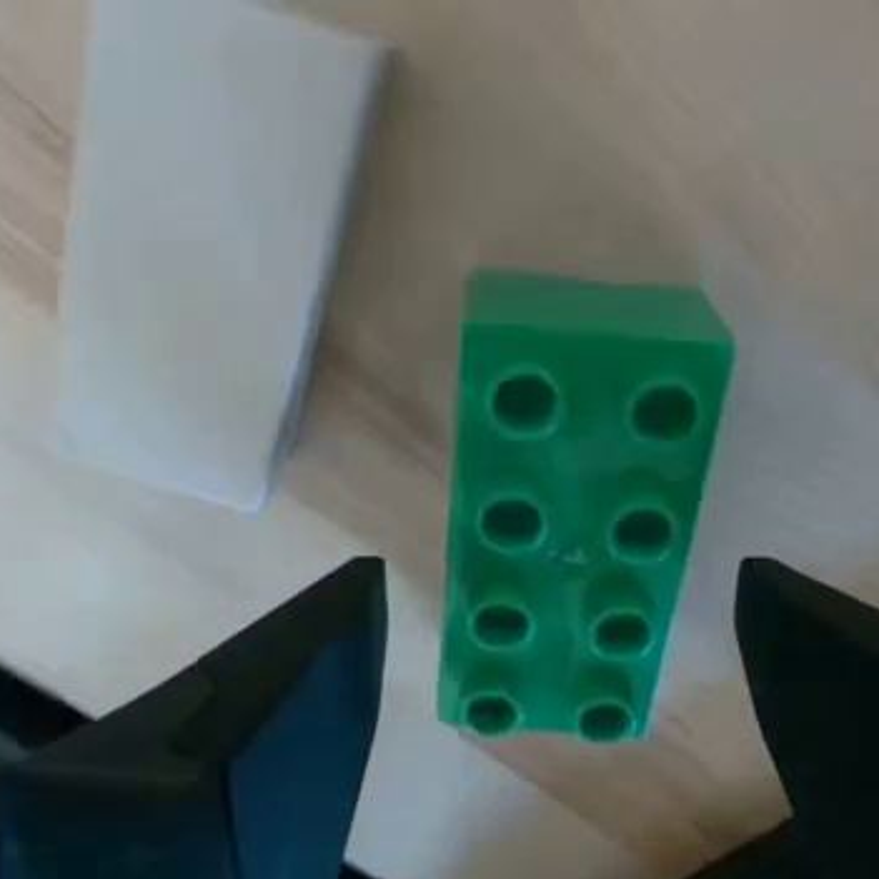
How long is the green eight-stud brick? (Unit: centimetres) 6.2 cm
Set the gripper width for the green eight-stud brick: how wide is it? (Unit: centimetres) 3.0 cm
Estimate, in the real 3D scene, the distance from the tan block at (211,276) to the green eight-stud brick at (587,542). (Unit: centimetres) 5.5 cm
Depth to the tan block, please. (Unit: centimetres) 9.3 cm
